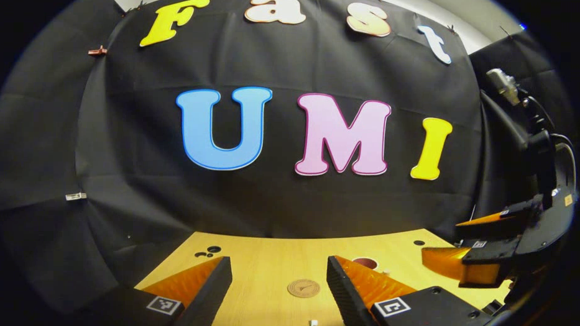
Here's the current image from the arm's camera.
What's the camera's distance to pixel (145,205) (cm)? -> ~62.9 cm
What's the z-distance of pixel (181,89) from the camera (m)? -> ~0.587 m
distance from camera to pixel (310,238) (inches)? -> ~30.8 in
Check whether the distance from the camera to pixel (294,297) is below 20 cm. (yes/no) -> No
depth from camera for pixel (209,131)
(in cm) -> ~63.4 cm
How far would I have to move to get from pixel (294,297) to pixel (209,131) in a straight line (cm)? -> ~63.8 cm
